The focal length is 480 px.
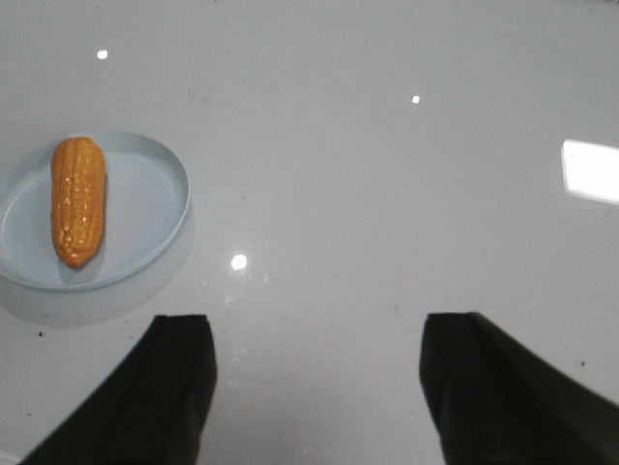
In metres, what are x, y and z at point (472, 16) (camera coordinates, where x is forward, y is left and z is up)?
(0.692, -0.239, 0.294)

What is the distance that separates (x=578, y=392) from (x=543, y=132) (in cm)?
53.4

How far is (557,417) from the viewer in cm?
7.4

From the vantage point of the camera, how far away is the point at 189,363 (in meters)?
0.09

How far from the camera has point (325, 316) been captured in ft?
1.30

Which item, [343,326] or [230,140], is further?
[230,140]

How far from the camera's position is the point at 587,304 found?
1.353 ft

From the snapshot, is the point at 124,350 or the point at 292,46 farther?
the point at 292,46

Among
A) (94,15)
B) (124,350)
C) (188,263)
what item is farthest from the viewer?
(94,15)

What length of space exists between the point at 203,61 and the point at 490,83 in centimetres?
36.2

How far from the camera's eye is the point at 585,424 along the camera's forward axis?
0.234 ft

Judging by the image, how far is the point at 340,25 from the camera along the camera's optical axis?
0.67 meters

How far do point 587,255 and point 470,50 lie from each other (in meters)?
0.33

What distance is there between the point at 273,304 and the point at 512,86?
16.44 inches

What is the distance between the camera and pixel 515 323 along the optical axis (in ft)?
1.31

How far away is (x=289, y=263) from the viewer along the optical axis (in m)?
0.43

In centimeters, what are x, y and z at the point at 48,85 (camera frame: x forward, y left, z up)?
(56.8, 30.5, 16.0)

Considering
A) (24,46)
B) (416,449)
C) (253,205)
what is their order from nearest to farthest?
(416,449) < (253,205) < (24,46)

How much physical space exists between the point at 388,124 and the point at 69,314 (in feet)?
1.23

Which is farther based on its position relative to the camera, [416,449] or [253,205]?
[253,205]

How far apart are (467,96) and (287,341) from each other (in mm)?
382

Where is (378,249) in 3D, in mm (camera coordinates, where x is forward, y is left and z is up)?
(439, -67, -26)

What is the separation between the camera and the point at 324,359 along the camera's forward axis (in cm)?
37.5
